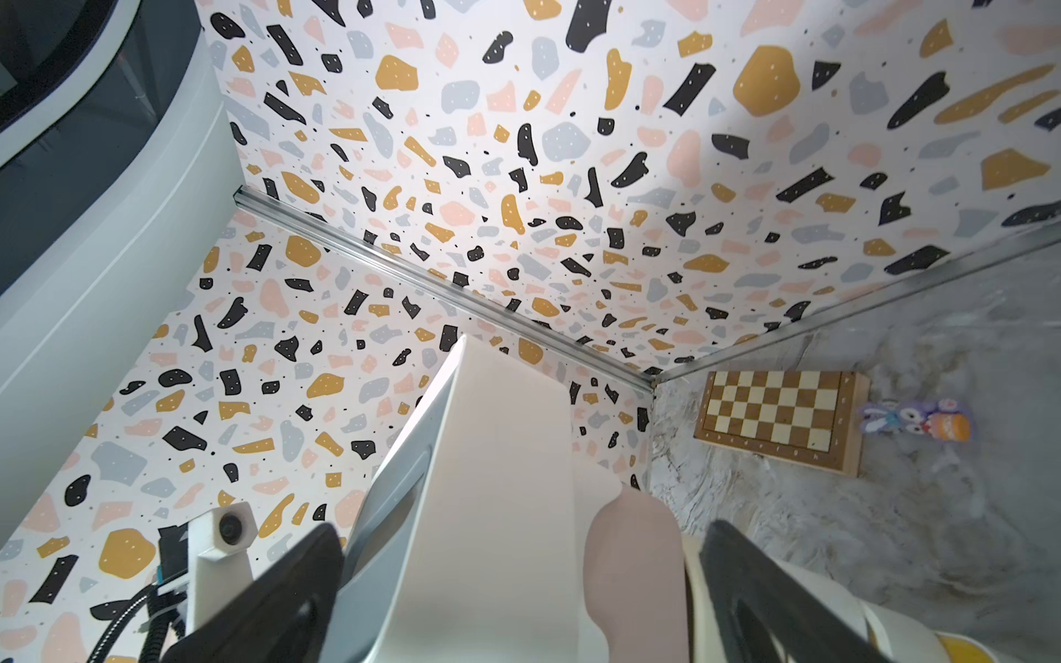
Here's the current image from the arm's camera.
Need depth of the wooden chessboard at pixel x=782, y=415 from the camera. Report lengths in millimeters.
around 532 mm
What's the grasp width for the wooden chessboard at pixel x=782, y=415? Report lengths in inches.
around 4.6 in
